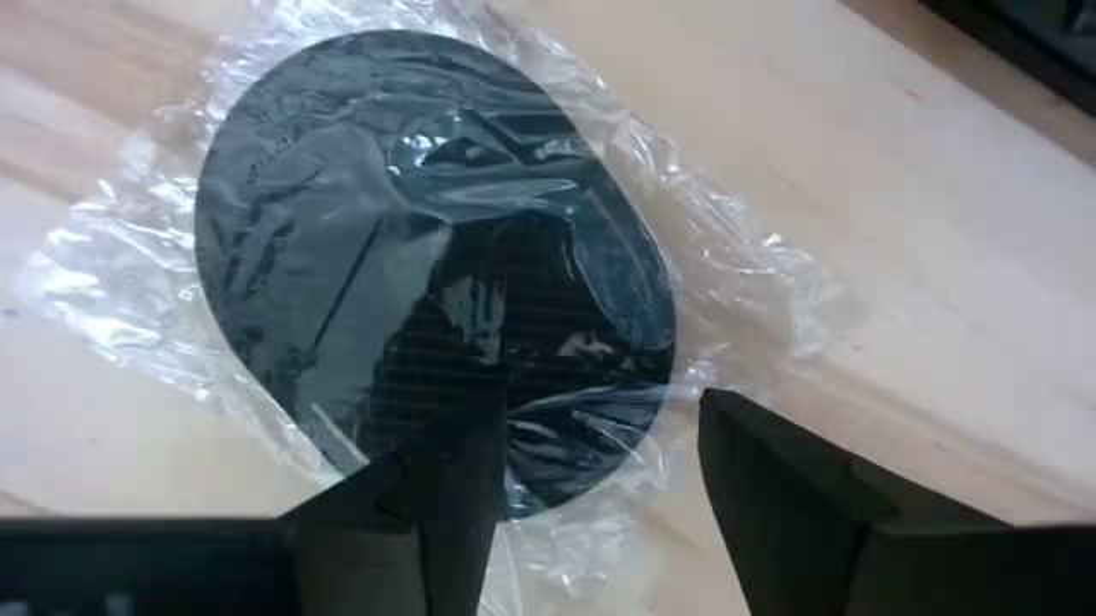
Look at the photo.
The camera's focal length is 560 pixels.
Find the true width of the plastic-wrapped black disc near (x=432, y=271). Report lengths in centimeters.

9.1 cm

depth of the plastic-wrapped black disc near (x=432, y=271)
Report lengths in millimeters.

95 mm, roughly.

